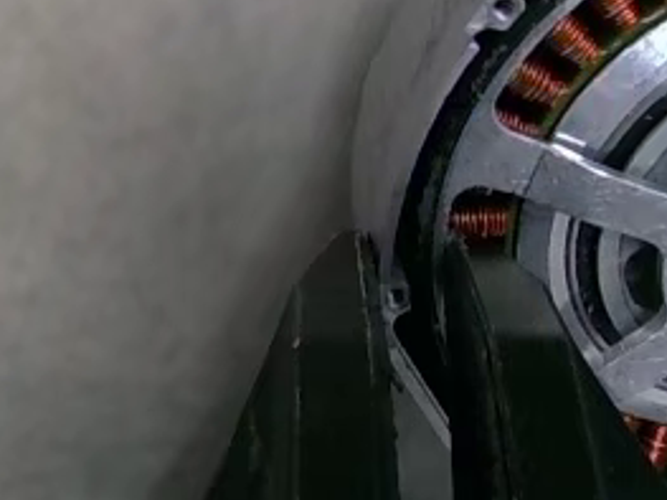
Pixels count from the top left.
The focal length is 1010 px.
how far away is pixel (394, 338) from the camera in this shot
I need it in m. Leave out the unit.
0.103
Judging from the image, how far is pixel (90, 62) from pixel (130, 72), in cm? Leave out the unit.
0.5
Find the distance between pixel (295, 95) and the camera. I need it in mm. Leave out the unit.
134
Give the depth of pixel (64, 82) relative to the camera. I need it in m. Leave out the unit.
0.120
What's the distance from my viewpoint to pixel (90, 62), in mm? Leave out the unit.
121
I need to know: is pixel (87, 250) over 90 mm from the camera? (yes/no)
yes
